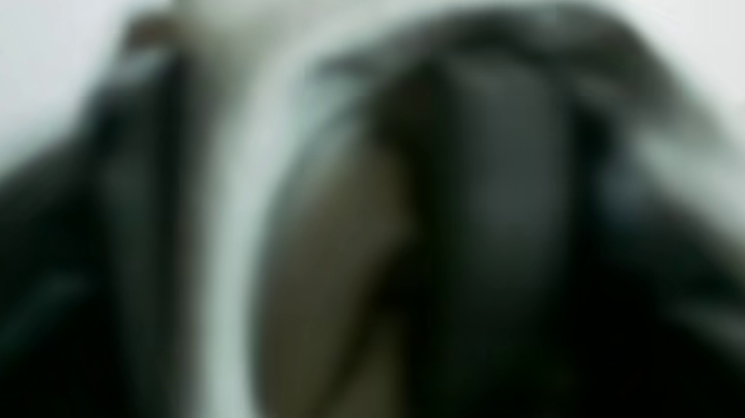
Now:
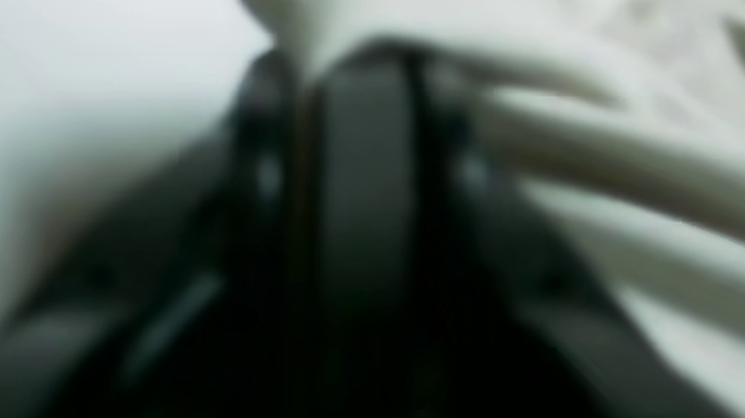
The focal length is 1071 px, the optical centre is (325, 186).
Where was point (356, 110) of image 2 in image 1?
moved
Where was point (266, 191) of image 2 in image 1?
on the gripper
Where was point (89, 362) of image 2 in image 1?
on the gripper
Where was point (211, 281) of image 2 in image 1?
on the gripper
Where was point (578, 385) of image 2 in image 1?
on the gripper
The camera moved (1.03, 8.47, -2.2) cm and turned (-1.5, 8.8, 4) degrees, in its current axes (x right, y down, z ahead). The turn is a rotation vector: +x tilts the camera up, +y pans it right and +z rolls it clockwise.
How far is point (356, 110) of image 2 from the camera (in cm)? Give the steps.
In image 1: it moved, so can't triangulate
Depth by eye ~ 10.7 cm
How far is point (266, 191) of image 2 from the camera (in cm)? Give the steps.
In image 1: it moves with the camera, so can't triangulate
Depth by eye ~ 10.3 cm
